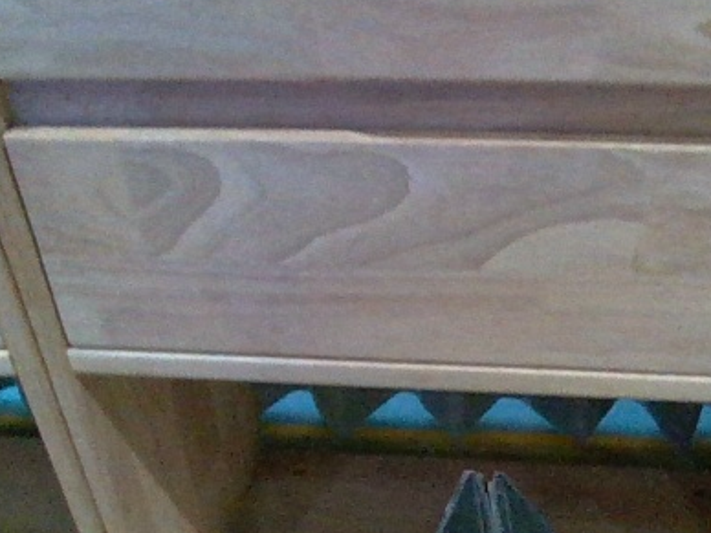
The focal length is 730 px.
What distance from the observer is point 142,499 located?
23.05 inches

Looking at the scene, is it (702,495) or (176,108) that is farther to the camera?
(702,495)

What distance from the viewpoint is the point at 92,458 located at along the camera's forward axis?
0.517 m

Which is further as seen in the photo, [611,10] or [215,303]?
[215,303]

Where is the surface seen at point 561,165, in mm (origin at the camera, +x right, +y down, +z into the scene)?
(101, -49, 355)

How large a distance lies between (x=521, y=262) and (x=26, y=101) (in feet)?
0.888

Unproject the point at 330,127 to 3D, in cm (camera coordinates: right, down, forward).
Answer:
(-1.2, -6.9, 37.5)

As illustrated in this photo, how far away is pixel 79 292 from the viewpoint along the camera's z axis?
44.5 centimetres

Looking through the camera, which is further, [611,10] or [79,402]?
[79,402]

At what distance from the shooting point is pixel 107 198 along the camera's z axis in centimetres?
40.9

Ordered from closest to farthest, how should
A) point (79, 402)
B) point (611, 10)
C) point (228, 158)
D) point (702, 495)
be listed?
point (611, 10), point (228, 158), point (79, 402), point (702, 495)

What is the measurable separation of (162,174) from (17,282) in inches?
4.94

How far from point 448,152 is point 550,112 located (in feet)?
0.173

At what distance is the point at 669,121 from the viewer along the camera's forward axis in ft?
1.133

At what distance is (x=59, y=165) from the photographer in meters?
0.403

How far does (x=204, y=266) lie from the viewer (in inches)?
16.56

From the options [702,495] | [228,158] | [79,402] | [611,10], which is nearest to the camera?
[611,10]

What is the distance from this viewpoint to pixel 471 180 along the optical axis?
14.46 inches

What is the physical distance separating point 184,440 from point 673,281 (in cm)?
45.8

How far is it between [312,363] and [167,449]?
0.823 ft

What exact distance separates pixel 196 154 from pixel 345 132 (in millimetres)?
77

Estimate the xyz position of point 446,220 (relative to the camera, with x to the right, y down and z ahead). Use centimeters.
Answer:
(4.7, -2.3, 38.1)

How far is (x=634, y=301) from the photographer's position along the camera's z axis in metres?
0.385
